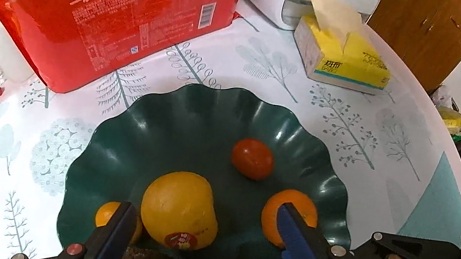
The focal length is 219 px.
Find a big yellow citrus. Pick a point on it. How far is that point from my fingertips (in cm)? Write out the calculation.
Where the fingertips would meet: pixel (203, 205), depth ~ 13.1 cm
Big yellow citrus: pixel (178, 210), depth ~ 12.3 cm
Forward = object depth - fingertip depth = 12.3 - 13.1 = -0.8 cm
Right of the fingertips ~ -1.5 cm
Down from the fingertips ~ 0.1 cm
Distance = sqrt(forward**2 + right**2 + down**2) = sqrt((-0.8)**2 + (-1.5)**2 + 0.1**2) = 1.7 cm
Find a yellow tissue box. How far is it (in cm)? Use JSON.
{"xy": [343, 49], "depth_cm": 20.9}
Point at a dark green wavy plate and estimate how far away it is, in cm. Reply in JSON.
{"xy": [170, 128], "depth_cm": 19.5}
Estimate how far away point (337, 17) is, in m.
0.20
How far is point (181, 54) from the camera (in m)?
0.26
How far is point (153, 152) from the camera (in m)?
0.19
